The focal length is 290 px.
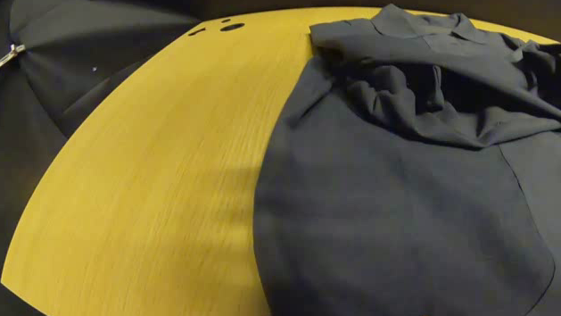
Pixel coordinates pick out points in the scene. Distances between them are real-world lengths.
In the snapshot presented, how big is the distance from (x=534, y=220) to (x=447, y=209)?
0.07m

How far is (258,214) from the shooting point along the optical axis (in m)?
0.18

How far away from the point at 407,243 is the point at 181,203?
0.527 feet

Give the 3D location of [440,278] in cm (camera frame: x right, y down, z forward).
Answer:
(8.4, 7.2, 12.2)

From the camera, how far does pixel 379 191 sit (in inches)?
6.88

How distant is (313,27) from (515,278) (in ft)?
1.57

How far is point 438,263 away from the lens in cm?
12.9

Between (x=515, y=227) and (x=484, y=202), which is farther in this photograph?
(x=484, y=202)

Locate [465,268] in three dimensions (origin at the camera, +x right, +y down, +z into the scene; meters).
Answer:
(0.101, 0.068, 0.122)

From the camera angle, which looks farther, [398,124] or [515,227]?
[398,124]

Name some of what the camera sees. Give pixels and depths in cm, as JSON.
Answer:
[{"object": "light wooden table", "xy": [150, 179], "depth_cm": 23.4}]

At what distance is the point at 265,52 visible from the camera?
0.41m

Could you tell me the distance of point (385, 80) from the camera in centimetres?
21.8

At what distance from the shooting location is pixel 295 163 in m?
0.21

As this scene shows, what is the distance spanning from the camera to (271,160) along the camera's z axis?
213 millimetres

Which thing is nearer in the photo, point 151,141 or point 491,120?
point 491,120

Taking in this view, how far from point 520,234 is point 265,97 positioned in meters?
0.27

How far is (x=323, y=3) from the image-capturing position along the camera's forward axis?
61.3 cm
